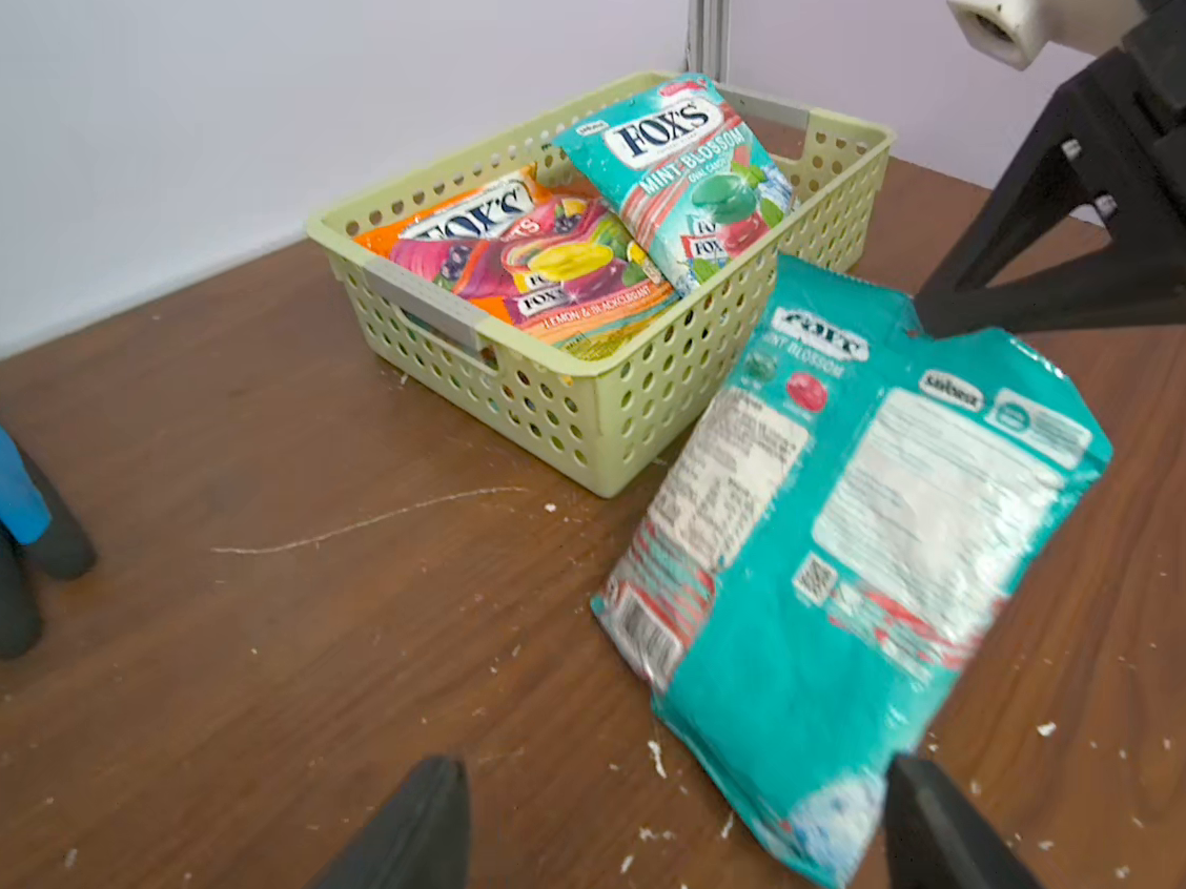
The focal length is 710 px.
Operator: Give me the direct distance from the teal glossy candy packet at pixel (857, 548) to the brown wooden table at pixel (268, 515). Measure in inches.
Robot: 10.6 in
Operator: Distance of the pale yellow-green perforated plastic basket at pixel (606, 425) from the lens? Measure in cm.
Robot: 30.7 cm
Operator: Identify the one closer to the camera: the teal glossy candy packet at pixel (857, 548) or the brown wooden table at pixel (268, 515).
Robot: The teal glossy candy packet
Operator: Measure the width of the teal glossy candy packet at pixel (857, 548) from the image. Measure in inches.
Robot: 4.6 in
